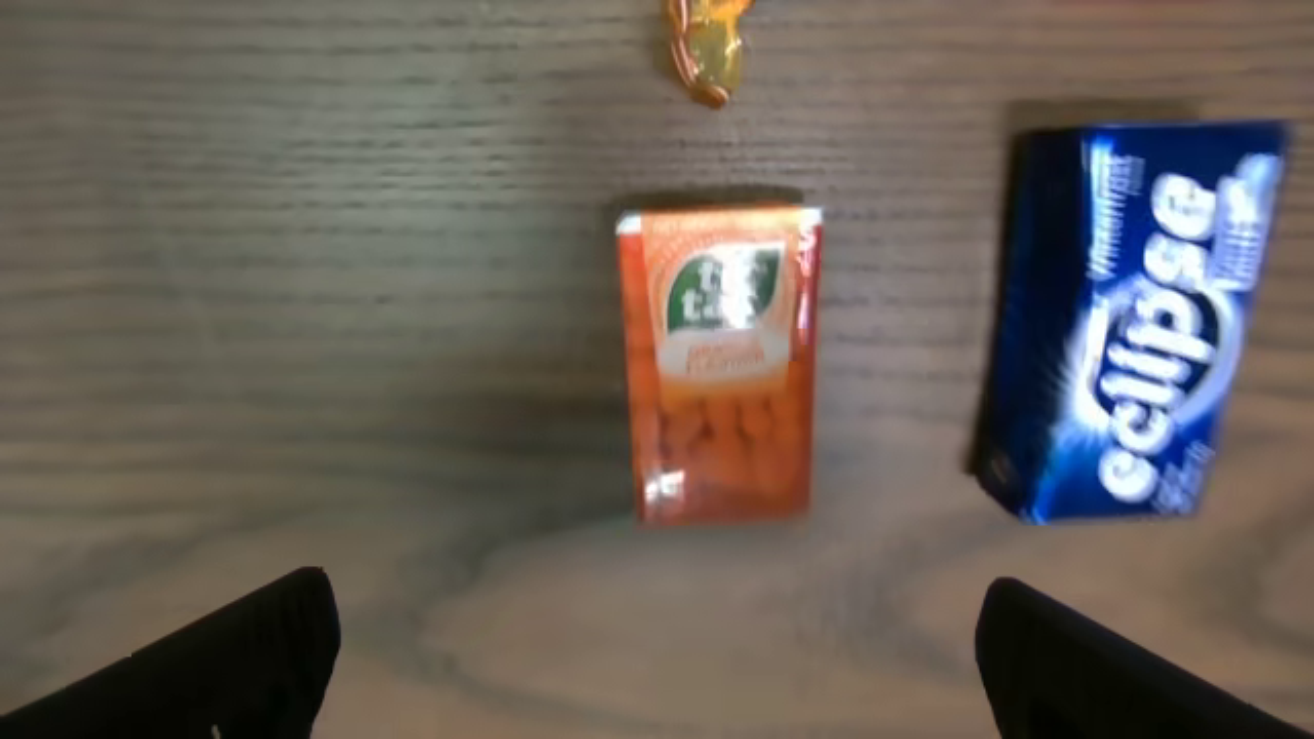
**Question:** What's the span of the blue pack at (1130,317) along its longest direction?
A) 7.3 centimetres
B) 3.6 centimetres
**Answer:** A)

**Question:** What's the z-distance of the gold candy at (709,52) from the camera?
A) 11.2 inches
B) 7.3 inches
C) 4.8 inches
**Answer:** C)

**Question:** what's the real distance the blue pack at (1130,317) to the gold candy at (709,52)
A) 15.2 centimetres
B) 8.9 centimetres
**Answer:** B)

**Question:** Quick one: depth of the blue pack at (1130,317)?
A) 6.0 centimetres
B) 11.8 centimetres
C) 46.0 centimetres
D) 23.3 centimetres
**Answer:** B)

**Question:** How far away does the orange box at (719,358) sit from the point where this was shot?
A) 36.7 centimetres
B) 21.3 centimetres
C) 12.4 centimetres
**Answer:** C)

